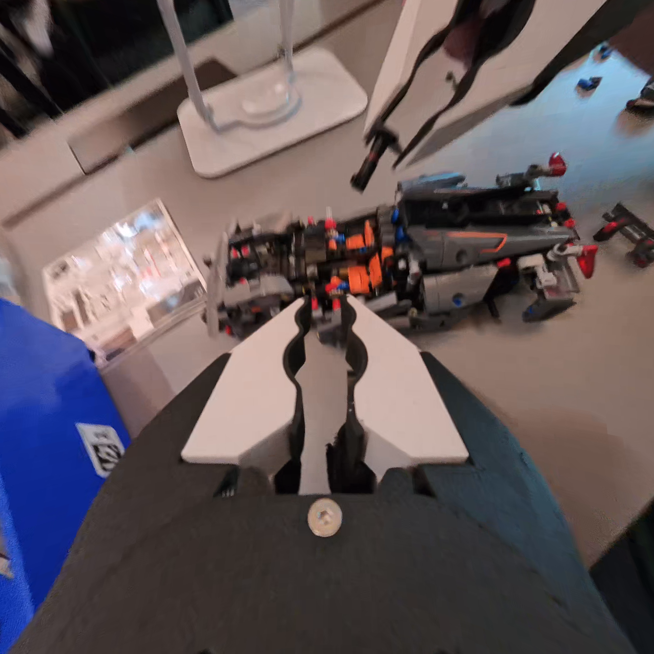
Input: In this photo, does the black pin at 368,162 lie less than 10 centimeters from the point the shot was taken from?
(A) Yes
(B) No
Output: (B)
Input: between the point at 132,291 and the lego car at 389,269 which is further from camera
(A) the point at 132,291
(B) the lego car at 389,269
Output: (A)
Input: Measure the straight-line distance from the black pin at 368,162 to the lego car at 389,269.
(A) 3.5 centimeters
(B) 7.1 centimeters
Output: (B)
Input: checking depth order, the point at 544,55 or the point at 566,600 nearer the camera?
(A) the point at 566,600
(B) the point at 544,55
Output: (A)
Input: Which sits in front relative to the camera, the point at 402,467 or the point at 263,28?
(A) the point at 263,28
(B) the point at 402,467
Output: (B)
